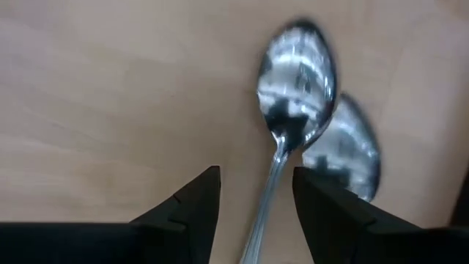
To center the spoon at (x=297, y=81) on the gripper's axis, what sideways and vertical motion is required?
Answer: Right: 0.6 inches and up: 1.6 inches.
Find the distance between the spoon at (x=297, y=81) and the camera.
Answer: Around 3.9 inches.
